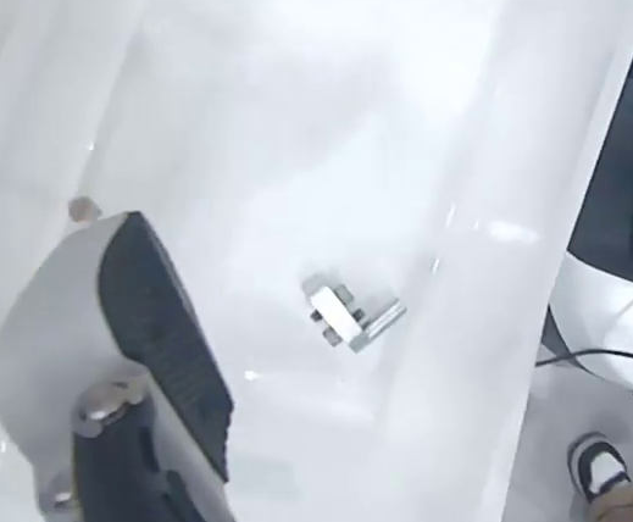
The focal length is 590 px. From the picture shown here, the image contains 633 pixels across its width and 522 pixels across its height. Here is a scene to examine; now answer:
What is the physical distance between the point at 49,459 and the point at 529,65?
0.295 meters

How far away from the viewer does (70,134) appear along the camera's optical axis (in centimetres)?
27.2

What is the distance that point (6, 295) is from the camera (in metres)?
0.274

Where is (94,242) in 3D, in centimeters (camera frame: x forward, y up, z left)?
(10.9, 0.3, 3.9)

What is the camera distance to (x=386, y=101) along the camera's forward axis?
0.295 meters

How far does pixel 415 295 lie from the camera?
313 mm

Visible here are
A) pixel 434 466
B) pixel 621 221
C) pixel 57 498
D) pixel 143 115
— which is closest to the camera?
pixel 57 498

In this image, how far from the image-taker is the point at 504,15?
0.981ft

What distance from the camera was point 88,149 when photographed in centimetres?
27.5

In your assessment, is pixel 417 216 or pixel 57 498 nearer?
pixel 57 498

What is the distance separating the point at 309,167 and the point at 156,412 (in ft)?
0.716

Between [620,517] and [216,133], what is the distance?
38.81 inches

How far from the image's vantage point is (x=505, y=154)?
30.8cm

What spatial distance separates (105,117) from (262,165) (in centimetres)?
7.2

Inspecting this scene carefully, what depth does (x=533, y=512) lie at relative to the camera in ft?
3.494

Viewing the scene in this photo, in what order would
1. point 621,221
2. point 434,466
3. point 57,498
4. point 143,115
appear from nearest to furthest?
point 57,498 → point 143,115 → point 434,466 → point 621,221

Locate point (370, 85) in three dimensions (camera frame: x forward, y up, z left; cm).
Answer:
(29.3, 8.9, -2.7)

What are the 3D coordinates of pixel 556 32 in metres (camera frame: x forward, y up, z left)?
(0.297, 0.125, -0.130)

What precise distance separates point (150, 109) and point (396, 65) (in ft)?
0.397

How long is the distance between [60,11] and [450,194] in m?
0.201

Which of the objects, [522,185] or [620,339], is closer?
[522,185]

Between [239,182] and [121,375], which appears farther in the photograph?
[239,182]

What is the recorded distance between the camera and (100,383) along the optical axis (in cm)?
9.2
